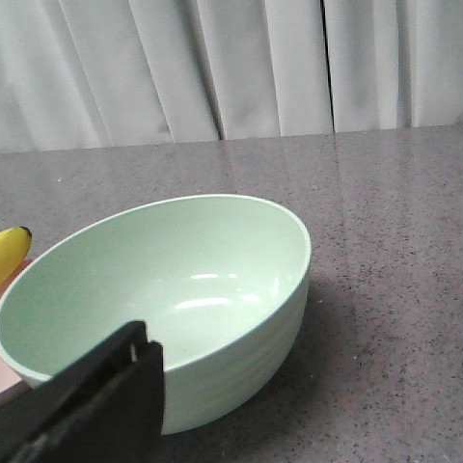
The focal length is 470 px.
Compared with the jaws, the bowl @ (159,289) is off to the left.
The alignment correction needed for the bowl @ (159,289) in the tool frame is 12.3 centimeters to the left and 12.2 centimeters down.
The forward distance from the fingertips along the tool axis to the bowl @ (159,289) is 25.2 centimeters.
